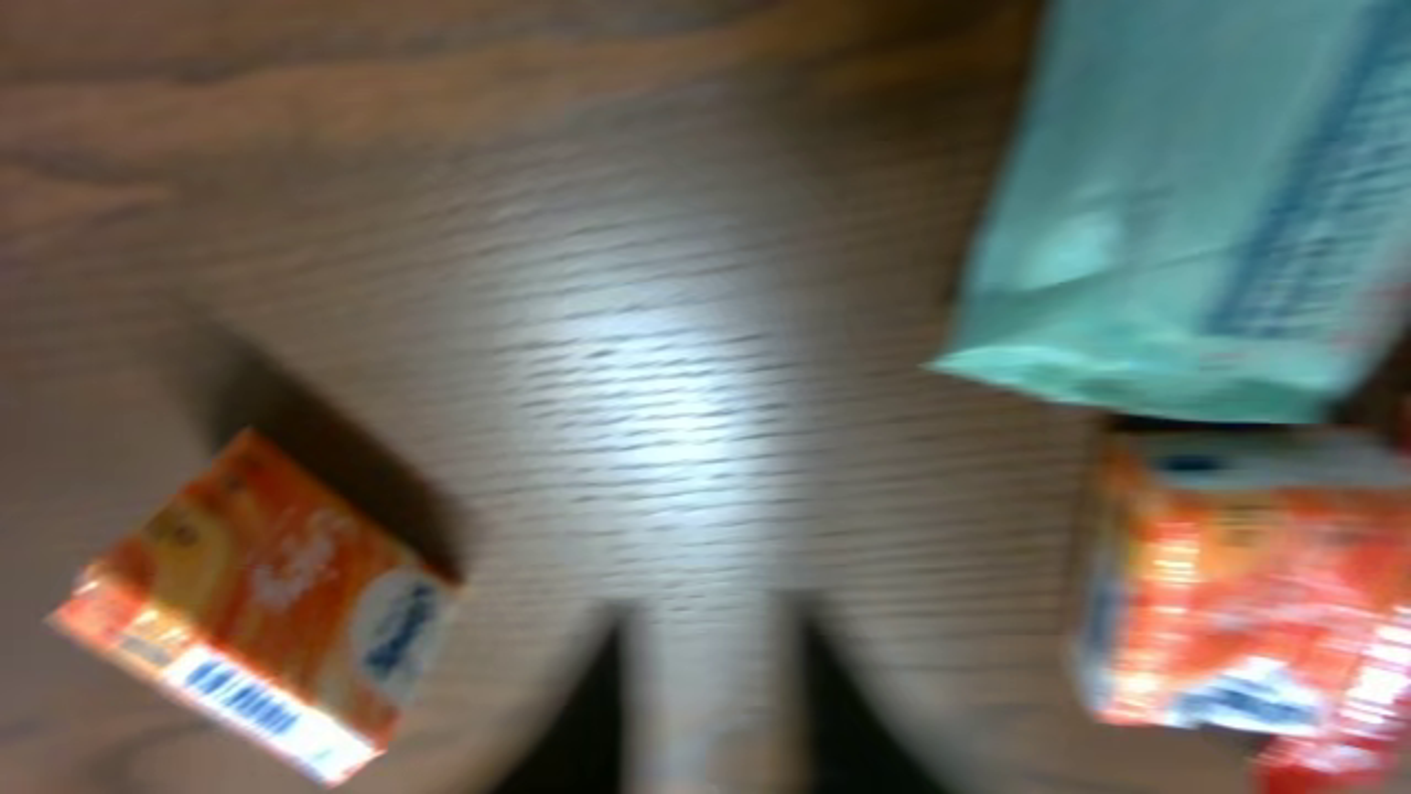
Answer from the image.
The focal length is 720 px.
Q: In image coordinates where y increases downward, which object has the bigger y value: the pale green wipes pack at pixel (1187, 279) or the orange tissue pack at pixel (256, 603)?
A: the orange tissue pack
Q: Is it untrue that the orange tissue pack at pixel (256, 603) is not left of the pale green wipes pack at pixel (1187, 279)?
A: yes
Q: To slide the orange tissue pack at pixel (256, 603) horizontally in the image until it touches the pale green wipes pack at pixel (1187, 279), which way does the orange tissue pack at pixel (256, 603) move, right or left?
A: right
